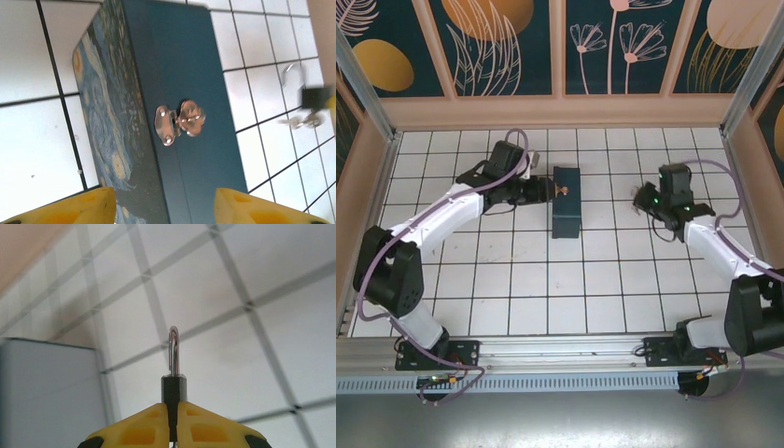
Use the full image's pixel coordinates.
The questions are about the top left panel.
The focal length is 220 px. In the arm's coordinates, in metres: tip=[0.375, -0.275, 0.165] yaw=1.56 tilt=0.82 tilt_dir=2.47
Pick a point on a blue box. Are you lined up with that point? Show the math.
Blue box: at (201, 79)
Spot straight below the gripper: (81, 171)
Gap right in the picture ≈ 0.047 m
Gap up in the picture ≈ 0.070 m
Picture right, in the arm's axes = (cos(yaw), sin(yaw)) = (cos(1.56), sin(1.56)) = (0.011, 1.000)
Picture up, in the arm's axes = (-sin(yaw), cos(yaw)) = (-1.000, 0.011)
Move = gap right × picture right + gap up × picture up = 0.047 × (0.011, 1.000) + 0.070 × (-1.000, 0.011) = (-0.069, 0.048) m
Target = tip + move = (0.375, -0.275) + (-0.069, 0.048) = (0.306, -0.227) m
Distance to move = √((-0.069)² + 0.048²) = 0.084 m
Lined up (within 0.02 m)? 0.084 ≥ 0.02, so no
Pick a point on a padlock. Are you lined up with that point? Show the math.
Padlock: at (315, 97)
Spot straight below the gripper: (81, 171)
Gap right in the picture ≈ 0.224 m
Gap up in the picture ≈ 0.082 m
Picture right, in the arm's axes = (cos(yaw), sin(yaw)) = (cos(1.56), sin(1.56)) = (0.011, 1.000)
Picture up, in the arm's axes = (-sin(yaw), cos(yaw)) = (-1.000, 0.011)
Move = gap right × picture right + gap up × picture up = 0.224 × (0.011, 1.000) + 0.082 × (-1.000, 0.011) = (-0.080, 0.225) m
Target = tip + move = (0.375, -0.275) + (-0.080, 0.225) = (0.295, -0.050) m
Distance to move = √((-0.080)² + 0.225²) = 0.239 m
Lined up (within 0.02 m)? 0.239 ≥ 0.02, so no
